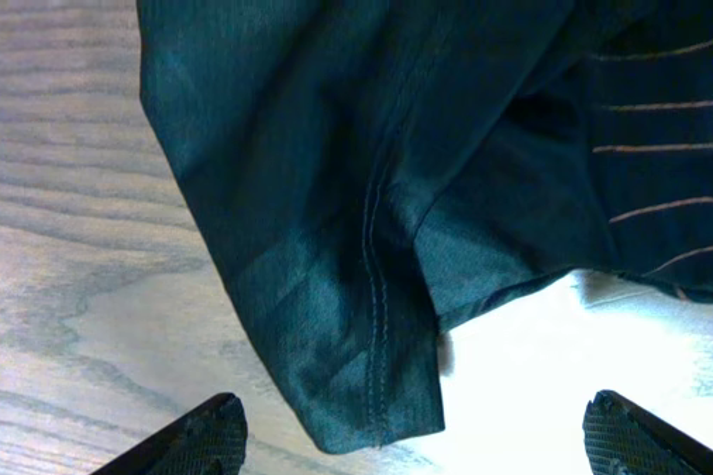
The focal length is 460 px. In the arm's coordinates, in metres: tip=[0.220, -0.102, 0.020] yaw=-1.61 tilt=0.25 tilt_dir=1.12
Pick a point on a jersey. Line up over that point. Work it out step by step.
Jersey: pixel (371, 282)
Spot straight below the gripper: (421, 390)
Offset right in the image ≈ -0.011 m
Offset up in the image ≈ 0.025 m
Image right, in the arm's axes = (cos(yaw), sin(yaw)) = (cos(-1.61), sin(-1.61)) = (-0.039, -0.999)
Image up, in the arm's axes = (-sin(yaw), cos(yaw)) = (0.999, -0.039)
Move = offset right × image right + offset up × image up = -0.011 × (-0.039, -0.999) + 0.025 × (0.999, -0.039) = (0.025, 0.010) m
Goal = tip + move = (0.220, -0.102) + (0.025, 0.010) = (0.245, -0.092) m
Distance to move = √(0.025² + 0.010²) = 0.027 m
Lined up to begin with (within 0.02 m)? 0.027 ≥ 0.02, so no
